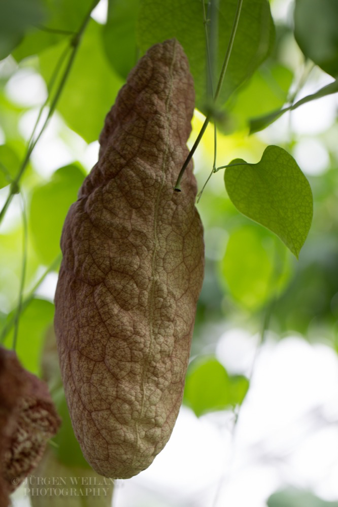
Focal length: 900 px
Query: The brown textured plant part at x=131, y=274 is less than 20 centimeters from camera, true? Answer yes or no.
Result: no
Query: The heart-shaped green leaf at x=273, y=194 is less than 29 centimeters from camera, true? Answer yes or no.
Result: no
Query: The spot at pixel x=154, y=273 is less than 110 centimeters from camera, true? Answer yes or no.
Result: yes
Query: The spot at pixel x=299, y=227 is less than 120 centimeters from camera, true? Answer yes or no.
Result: yes
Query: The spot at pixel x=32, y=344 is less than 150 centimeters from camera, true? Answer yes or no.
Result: yes
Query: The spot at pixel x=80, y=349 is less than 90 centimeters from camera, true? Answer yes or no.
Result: yes
